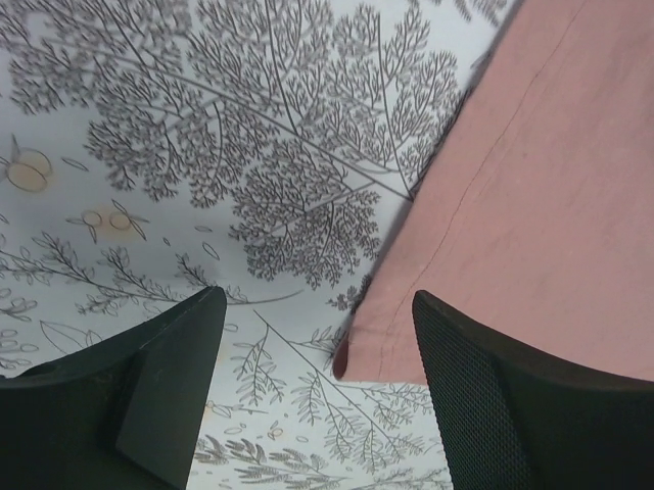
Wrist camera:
Q1. Nearer to camera: point (160, 405), or point (309, 212)?
A1. Point (160, 405) is the nearer one.

Q2. Measure point (96, 112) to point (160, 405), straight line. Answer in cm.
A2. About 8.9 centimetres.

Q3. Tell me the distance between the camera and point (546, 41). Answer in cm.
A3. The camera is 13.5 centimetres from point (546, 41).

Q4. Estimate the real-world distance between point (476, 141) and point (546, 41). Answer in cm.
A4. About 3.8 centimetres, straight-line.

Q5. From this vantage point, how far off is point (149, 337) in cm?
A5. Approximately 9.5 centimetres.

Q6. At what distance from the camera does point (647, 370) appear in cm?
A6. Maybe 24.9 centimetres.

